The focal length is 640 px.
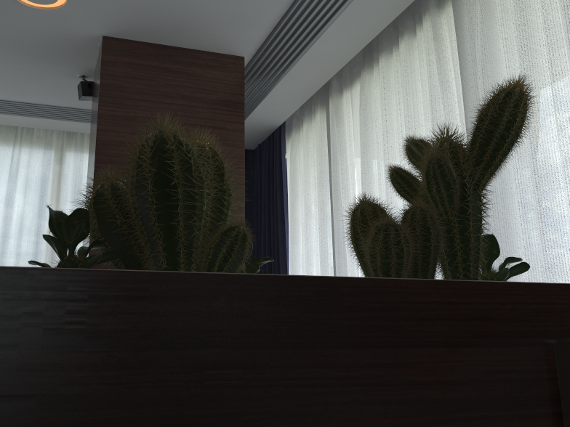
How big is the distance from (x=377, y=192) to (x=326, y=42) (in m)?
0.88

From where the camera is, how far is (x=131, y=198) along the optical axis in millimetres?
610

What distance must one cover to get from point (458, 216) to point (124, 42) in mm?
2988

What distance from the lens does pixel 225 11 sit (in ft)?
10.3

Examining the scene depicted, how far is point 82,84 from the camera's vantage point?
381cm

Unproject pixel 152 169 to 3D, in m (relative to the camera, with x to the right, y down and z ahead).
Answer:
(-0.12, -0.04, 0.59)

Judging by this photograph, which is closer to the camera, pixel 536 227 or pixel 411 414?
pixel 411 414

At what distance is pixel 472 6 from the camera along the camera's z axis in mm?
2808

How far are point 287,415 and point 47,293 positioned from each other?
0.23 metres

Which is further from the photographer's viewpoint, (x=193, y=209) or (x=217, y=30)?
(x=217, y=30)

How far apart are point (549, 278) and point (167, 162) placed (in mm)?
1971

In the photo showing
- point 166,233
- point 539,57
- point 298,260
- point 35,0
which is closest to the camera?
point 166,233

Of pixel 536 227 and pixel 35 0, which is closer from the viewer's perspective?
pixel 536 227

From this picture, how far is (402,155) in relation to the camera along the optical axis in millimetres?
3327

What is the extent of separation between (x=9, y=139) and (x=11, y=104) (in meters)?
0.53

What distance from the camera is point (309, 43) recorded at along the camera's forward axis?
11.4ft

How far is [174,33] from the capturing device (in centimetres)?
335

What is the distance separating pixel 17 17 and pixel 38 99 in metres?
1.09

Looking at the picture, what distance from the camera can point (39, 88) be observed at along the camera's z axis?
159 inches

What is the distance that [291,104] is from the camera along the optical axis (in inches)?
172

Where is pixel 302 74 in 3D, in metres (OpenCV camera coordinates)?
(0.10, -0.85, 3.89)

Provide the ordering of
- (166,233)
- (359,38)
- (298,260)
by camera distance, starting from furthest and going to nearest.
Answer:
(298,260) > (359,38) > (166,233)

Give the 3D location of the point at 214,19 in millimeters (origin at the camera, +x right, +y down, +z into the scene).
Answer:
(-359, -991, 3227)
